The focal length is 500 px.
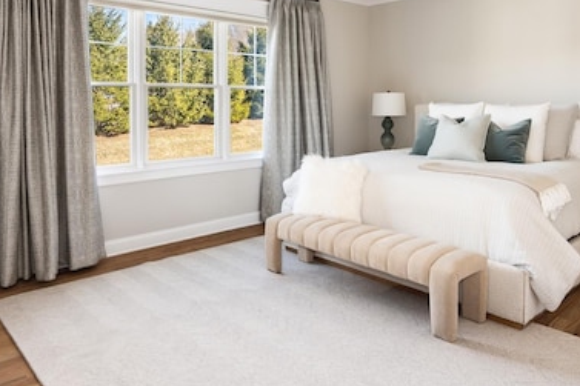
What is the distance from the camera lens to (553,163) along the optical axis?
145 inches

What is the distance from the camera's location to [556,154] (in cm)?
397

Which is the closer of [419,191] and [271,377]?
[271,377]

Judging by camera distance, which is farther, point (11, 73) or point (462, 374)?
point (11, 73)

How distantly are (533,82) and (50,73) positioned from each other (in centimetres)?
407

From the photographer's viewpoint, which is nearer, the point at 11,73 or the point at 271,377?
the point at 271,377

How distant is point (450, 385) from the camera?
2216 millimetres

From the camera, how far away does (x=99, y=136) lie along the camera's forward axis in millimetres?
3863

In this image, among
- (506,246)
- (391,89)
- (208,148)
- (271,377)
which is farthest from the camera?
(391,89)

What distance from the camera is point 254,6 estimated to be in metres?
4.61

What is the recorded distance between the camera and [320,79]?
5157 mm

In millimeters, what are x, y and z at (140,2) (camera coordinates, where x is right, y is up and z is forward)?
(-1181, 1508, 3812)

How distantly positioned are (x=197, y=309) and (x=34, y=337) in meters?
0.86

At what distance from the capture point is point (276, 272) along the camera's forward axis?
139 inches

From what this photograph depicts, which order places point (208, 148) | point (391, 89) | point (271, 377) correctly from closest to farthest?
point (271, 377) < point (208, 148) < point (391, 89)

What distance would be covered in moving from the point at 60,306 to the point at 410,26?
14.4 feet

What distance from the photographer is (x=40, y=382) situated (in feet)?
7.28

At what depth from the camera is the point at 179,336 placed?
2634 millimetres

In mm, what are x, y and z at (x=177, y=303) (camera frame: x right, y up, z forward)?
(-676, -656, 3031)

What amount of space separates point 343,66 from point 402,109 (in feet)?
2.74

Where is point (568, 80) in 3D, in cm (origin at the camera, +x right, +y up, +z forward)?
(241, 98, 440)

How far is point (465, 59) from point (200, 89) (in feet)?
8.74

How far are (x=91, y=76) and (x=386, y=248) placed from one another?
2520 millimetres
